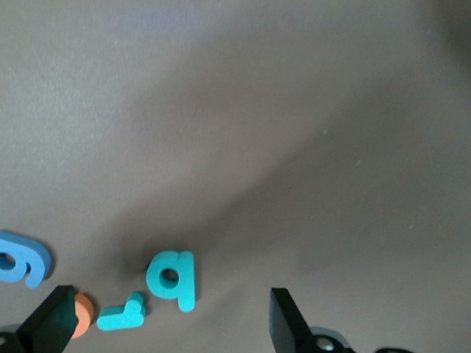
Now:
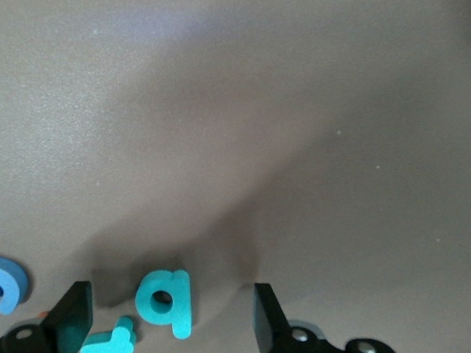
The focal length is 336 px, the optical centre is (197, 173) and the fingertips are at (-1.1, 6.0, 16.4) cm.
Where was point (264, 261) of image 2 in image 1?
[260, 243]
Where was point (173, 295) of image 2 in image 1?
[179, 272]
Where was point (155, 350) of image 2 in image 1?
[163, 322]
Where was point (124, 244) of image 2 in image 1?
[137, 228]
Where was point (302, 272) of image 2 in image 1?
[293, 254]
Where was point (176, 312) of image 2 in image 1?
[182, 287]
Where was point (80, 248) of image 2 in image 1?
[98, 231]
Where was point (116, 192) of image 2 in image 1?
[130, 182]
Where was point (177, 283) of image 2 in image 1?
[183, 262]
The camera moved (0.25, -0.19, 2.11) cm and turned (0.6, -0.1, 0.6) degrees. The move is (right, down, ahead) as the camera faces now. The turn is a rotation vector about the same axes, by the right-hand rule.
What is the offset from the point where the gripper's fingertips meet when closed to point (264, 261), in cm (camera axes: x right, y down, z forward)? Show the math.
Match in image 1: (260, 243)
Lens distortion: small
Without the rotation = (260, 243) rotated by (-0.6, 0.1, -0.6) degrees = (261, 246)
Shift in y = 246 − 261 = -15 px
Pixels from centre = 246 − 173 = 73 px
Depth = (focal length × move down − pixels from centre × move ahead) / shift = (336 × (-0.19) − 73 × 2.11) / (-15) = (-63.84 − 154.03) / (-15) = -217.87 / (-15) = 14.5 cm
Right of the camera = (x − centre x) × depth / focal length = (264 − 197) × 14.5 / 336 = 2.9 cm
Down from the camera = (y − centre y) × depth / focal length = (261 − 173) × 14.5 / 336 = 3.8 cm
From the fingertips = (right, down, depth) − fingertips = (2.9, 3.8, 14.5) − (-1.1, 6.0, 16.4) = (4.0, -2.2, -1.9) cm
Between the fingers? no
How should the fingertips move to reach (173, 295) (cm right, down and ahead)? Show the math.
Match in image 1: (179, 272)
Lens distortion: small
Without the rotation = (179, 272) rotated by (-0.6, 0.1, -0.6) degrees = (181, 276)
Shift in y = 276 − 295 = -19 px
Pixels from centre = 276 − 173 = 103 px
Depth = (focal length × move down − pixels from centre × move ahead) / shift = (336 × (-0.19) − 103 × 2.11) / (-19) = (-63.84 − 217.33) / (-19) = -281.17 / (-19) = 14.8 cm
Right of the camera = (x − centre x) × depth / focal length = (173 − 197) × 14.8 / 336 = -1.1 cm
Down from the camera = (y − centre y) × depth / focal length = (295 − 173) × 14.8 / 336 = 5.4 cm
From the fingertips = (right, down, depth) − fingertips = (-1.1, 5.4, 14.8) − (-1.1, 6.0, 16.4) = (0.0, -0.6, -1.6) cm
Between the fingers? yes
